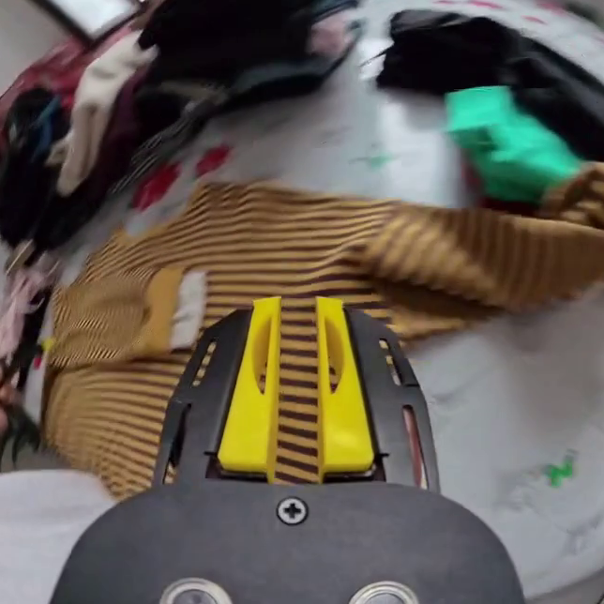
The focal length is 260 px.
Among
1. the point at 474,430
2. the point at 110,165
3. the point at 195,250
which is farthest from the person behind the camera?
the point at 110,165

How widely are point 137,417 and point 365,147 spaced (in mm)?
387

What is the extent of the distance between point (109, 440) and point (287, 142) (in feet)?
1.431

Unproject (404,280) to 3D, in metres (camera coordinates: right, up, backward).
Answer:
(0.074, 0.015, -0.182)

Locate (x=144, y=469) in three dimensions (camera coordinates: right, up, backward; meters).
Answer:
(-0.159, -0.174, -0.207)

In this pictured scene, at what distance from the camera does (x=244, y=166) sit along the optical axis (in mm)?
318

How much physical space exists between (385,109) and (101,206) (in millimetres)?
599

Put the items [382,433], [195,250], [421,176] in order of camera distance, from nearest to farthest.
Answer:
[382,433] → [421,176] → [195,250]

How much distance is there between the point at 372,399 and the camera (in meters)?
0.072

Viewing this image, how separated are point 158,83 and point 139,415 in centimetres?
45.3

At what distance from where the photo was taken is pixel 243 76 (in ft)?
0.894

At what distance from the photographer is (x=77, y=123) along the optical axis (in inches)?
10.70

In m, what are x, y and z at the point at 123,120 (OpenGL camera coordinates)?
(-0.289, 0.307, -0.312)

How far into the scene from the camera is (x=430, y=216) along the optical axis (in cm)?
19.3

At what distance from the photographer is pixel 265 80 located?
0.312 metres

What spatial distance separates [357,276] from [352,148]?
0.166 m

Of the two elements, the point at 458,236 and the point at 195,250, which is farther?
the point at 195,250

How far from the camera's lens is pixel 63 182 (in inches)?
14.18

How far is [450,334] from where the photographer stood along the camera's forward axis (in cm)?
17.5

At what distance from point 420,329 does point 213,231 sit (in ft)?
0.769

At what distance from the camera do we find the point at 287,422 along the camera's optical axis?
184 millimetres

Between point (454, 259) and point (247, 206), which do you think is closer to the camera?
point (454, 259)

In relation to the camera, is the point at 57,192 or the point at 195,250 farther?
the point at 57,192
